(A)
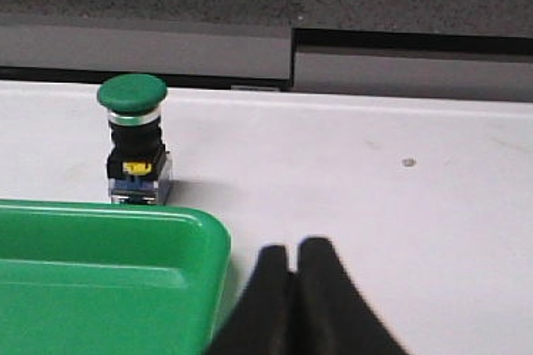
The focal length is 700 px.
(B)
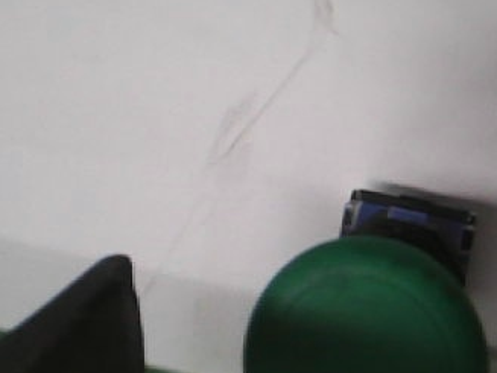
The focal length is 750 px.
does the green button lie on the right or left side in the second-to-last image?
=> left
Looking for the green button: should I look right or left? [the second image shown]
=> right
